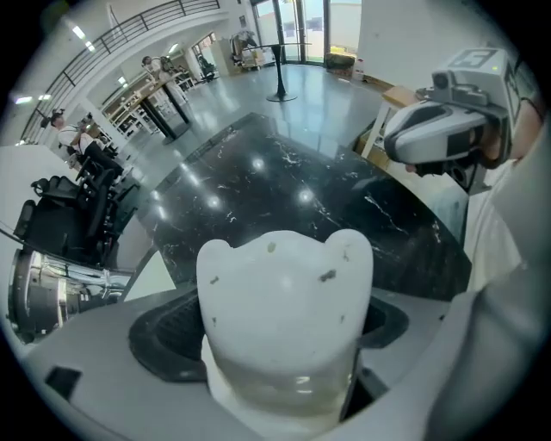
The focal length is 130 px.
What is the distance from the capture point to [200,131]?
1.304 metres

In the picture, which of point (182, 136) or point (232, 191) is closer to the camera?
point (232, 191)

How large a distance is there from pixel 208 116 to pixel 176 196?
2.100 metres

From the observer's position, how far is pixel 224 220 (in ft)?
0.477

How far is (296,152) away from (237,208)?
11.4cm

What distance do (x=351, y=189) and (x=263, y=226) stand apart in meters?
0.111

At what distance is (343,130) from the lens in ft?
3.347

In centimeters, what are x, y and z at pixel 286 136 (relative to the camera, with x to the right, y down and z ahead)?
(1.5, -13.6, 18.5)

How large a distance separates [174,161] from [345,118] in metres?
1.963

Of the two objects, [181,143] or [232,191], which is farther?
[181,143]

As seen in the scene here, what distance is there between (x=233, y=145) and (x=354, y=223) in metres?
0.213

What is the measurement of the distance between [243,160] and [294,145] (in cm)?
8.0

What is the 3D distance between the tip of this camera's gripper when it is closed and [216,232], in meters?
0.093

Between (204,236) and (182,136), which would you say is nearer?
(204,236)

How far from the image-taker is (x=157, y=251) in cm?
14.5

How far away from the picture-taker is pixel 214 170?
0.178 m

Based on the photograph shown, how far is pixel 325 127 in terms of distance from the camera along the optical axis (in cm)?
105.3

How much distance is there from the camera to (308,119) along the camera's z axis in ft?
3.680

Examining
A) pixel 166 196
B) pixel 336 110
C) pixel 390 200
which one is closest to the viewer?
pixel 390 200

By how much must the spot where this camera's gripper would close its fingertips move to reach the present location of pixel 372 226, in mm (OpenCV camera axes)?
(94, -48, 10)

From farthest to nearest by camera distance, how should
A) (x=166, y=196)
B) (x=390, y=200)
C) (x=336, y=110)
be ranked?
(x=336, y=110) → (x=166, y=196) → (x=390, y=200)

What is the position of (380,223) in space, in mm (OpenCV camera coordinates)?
(113, 2, 119)

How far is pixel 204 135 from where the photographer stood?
1.245 metres

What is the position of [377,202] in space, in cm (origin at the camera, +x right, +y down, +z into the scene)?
(11.7, -2.2, 12.8)

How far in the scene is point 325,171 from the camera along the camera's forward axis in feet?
0.496

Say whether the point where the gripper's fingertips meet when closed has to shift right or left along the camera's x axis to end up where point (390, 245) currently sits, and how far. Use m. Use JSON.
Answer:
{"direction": "right", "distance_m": 0.112}
